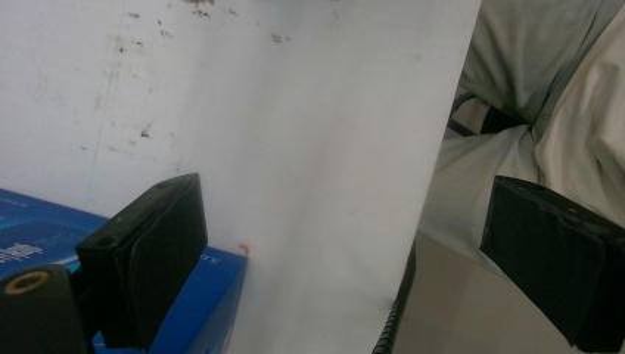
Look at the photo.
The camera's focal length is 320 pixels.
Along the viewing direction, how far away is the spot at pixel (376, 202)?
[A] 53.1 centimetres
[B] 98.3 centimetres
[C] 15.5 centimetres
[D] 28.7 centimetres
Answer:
D
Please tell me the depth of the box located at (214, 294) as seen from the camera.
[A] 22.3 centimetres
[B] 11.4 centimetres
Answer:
A
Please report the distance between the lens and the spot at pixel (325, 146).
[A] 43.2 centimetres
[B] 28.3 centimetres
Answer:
B
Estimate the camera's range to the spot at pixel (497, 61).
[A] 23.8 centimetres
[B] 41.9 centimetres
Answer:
B
